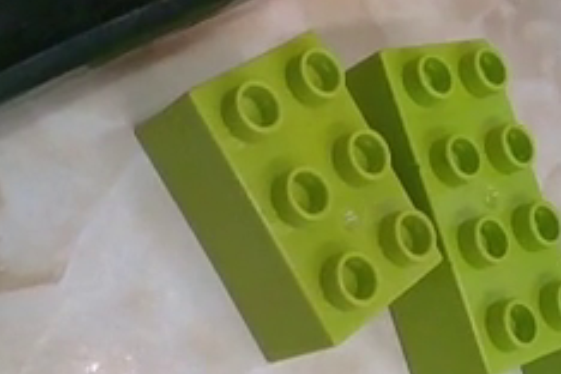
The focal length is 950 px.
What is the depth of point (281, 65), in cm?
16.3
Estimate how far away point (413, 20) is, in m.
0.21
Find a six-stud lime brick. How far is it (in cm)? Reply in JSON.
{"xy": [272, 166], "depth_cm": 15.6}
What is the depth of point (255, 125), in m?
0.15
